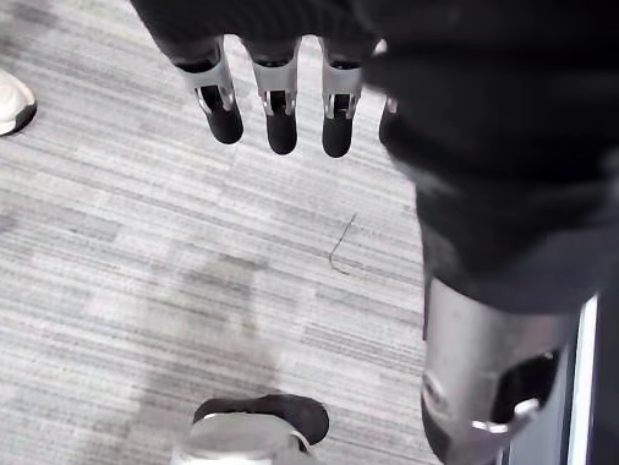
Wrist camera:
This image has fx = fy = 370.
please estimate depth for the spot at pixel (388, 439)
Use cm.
54.1 centimeters
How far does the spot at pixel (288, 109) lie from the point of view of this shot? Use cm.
16.6 centimeters
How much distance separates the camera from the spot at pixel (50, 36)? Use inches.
24.6 inches
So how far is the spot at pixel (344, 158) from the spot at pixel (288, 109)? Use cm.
49.1 centimeters
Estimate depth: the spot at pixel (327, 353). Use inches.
22.1 inches
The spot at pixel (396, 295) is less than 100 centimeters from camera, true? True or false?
True
